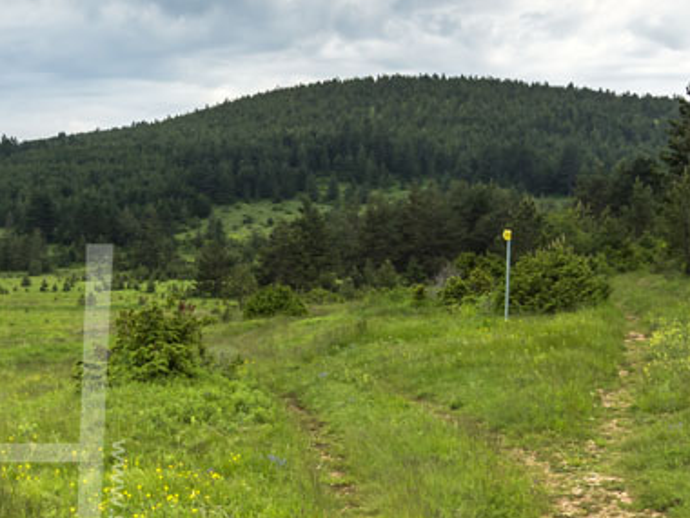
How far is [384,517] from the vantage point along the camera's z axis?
8.08 meters

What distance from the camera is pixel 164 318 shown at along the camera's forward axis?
676 inches

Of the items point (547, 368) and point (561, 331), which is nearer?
point (547, 368)

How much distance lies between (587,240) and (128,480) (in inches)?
2331

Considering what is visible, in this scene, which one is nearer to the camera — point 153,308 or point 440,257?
point 153,308

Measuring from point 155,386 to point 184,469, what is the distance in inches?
239

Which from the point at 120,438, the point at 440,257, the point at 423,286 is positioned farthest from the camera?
the point at 440,257

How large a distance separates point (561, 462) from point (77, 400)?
9.02 m

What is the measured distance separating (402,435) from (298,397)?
5.41m

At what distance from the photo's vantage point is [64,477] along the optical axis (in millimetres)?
8341

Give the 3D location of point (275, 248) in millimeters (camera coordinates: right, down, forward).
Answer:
(-8033, -1059, 79148)

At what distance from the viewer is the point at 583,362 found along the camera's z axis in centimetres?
1720

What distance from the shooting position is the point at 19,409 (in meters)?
14.2

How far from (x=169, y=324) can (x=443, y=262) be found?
204 feet

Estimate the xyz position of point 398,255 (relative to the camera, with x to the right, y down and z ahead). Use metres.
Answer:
(4.91, -0.26, 82.65)

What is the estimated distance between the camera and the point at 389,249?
8275cm

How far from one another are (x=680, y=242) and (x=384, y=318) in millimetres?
30466

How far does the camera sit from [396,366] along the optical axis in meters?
19.1

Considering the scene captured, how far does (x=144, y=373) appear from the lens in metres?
15.6

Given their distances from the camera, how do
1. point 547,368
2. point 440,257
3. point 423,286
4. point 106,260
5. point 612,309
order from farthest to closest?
point 440,257, point 423,286, point 612,309, point 547,368, point 106,260

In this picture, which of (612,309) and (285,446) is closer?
(285,446)

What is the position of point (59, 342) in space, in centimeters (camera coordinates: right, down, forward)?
(-1694, 502, 4071)

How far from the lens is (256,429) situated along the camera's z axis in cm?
1219
